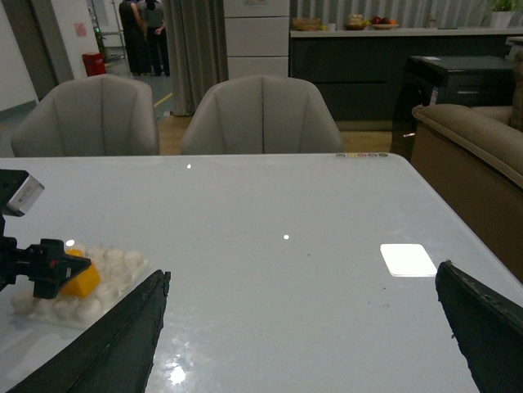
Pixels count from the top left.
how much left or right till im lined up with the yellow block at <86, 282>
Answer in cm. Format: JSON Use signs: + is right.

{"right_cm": -23.1}

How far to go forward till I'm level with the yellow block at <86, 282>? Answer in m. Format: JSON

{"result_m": 0.225}

